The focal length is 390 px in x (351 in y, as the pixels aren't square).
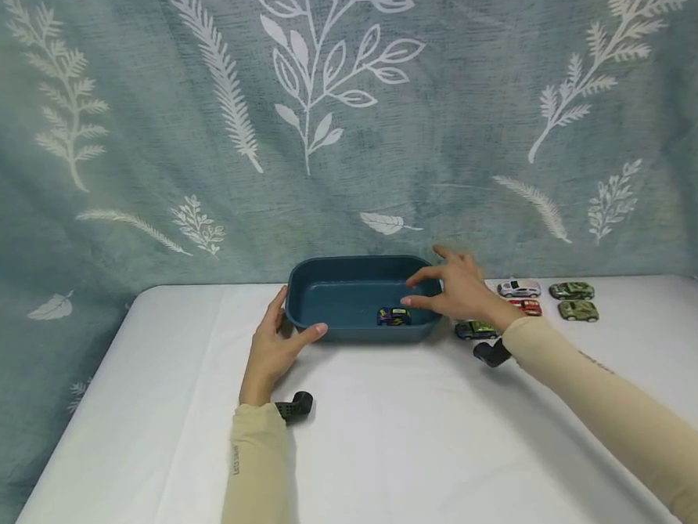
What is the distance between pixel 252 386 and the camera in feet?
1.653

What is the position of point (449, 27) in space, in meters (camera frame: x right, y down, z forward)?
(0.099, -0.258, 0.391)

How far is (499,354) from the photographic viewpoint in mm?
506

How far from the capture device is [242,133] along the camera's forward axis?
0.487 m

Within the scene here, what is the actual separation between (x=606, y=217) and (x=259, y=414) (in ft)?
1.911

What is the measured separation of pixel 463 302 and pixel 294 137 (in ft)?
1.030

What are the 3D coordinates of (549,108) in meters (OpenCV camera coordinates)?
(0.227, -0.194, 0.459)

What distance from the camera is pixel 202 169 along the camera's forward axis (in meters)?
0.520

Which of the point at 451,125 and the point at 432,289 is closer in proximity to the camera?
the point at 451,125

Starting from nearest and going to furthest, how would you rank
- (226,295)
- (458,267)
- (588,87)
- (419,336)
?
1. (588,87)
2. (458,267)
3. (419,336)
4. (226,295)

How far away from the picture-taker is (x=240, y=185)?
54.8 centimetres

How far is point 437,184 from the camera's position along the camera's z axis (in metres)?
0.565

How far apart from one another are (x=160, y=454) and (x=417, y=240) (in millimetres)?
513

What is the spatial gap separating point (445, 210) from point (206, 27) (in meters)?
0.410

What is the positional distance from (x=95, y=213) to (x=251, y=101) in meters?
0.325

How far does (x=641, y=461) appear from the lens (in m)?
0.377

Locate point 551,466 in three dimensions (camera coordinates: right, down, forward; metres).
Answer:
(0.244, 0.275, 0.490)

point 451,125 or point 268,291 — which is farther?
point 268,291

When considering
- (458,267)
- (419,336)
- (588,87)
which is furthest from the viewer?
(419,336)

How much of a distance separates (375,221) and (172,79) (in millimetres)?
339

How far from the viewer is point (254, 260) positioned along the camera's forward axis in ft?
2.202

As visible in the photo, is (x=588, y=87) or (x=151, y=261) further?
(x=151, y=261)

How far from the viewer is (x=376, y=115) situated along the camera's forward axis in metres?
0.482
